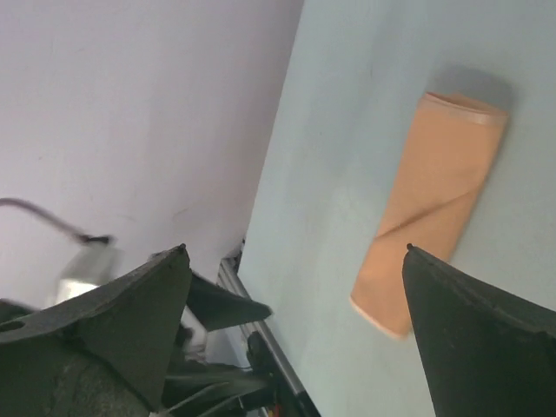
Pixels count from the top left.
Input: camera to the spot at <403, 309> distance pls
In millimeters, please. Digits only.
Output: 379
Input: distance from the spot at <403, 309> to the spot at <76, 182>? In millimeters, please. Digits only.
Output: 561
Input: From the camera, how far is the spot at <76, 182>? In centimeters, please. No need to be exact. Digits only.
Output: 65
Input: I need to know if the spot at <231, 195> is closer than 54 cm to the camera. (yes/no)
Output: no
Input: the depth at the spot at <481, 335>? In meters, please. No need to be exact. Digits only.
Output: 0.08
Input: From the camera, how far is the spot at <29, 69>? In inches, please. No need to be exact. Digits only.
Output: 21
